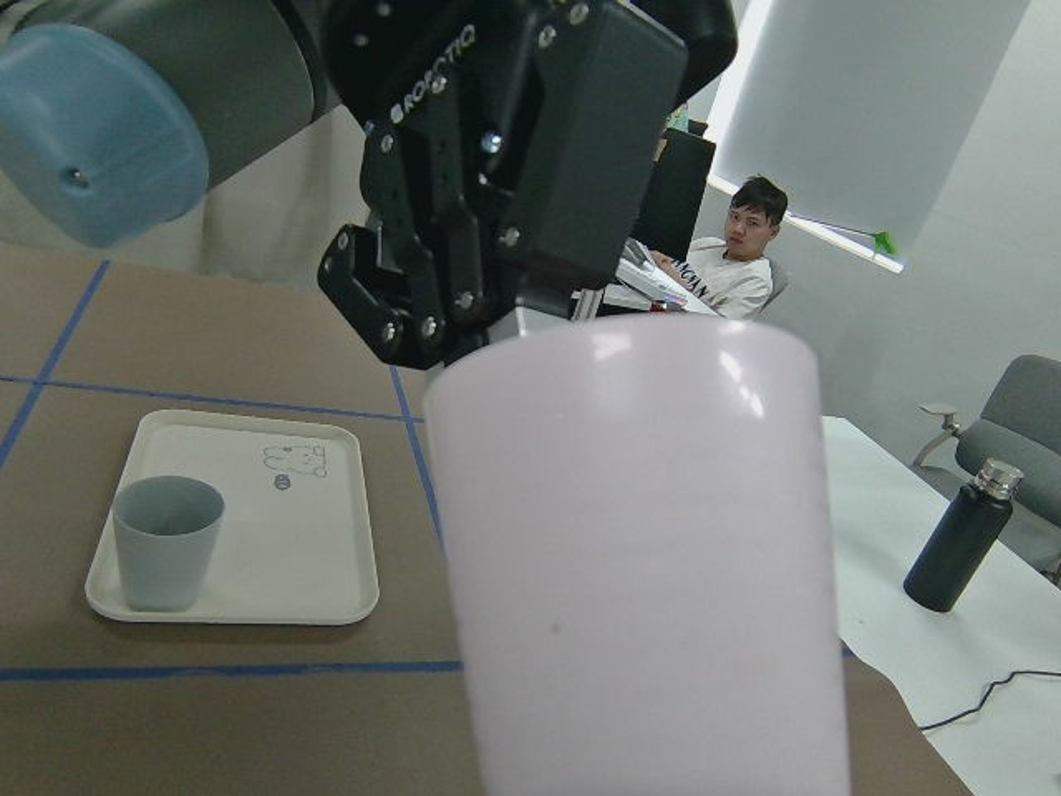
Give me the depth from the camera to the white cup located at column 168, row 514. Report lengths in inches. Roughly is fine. It's about 24 inches away.
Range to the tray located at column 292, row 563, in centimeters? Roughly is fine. The camera is 68 centimeters from the tray located at column 292, row 563.
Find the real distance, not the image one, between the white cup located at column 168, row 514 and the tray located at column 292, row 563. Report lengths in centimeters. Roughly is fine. 12 centimeters or so.
